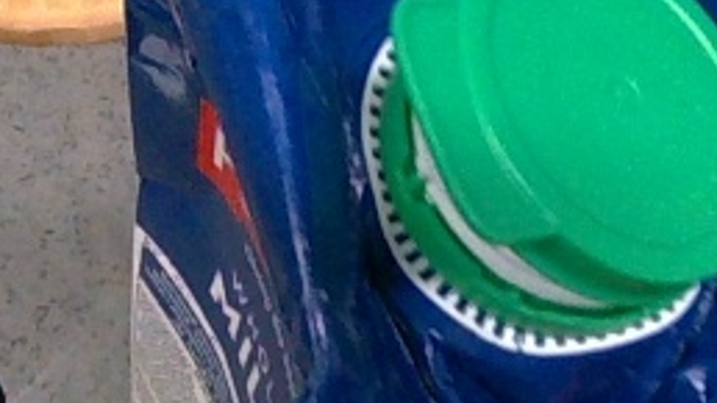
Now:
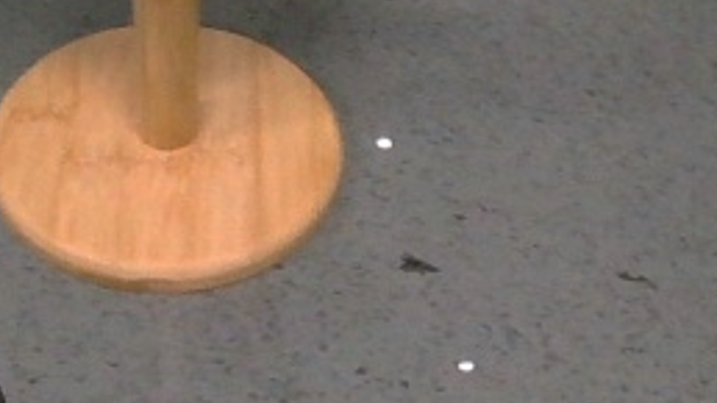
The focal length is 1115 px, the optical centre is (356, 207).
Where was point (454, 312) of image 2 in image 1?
hidden
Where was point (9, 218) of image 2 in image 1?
out of view
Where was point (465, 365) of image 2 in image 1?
hidden
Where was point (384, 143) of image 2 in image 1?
out of view
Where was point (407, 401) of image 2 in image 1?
hidden
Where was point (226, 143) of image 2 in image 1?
out of view
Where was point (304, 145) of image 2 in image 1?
out of view
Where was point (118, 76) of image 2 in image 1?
out of view
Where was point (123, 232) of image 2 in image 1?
out of view
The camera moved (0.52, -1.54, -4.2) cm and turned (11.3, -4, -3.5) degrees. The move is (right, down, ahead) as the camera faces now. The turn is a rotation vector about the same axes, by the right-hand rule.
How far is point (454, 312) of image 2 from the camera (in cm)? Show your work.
Match in image 1: hidden, so can't triangulate
Depth by eye ≈ 38.5 cm
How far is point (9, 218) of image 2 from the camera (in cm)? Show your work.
Match in image 1: out of view, so can't triangulate
Depth by eye ≈ 38.0 cm
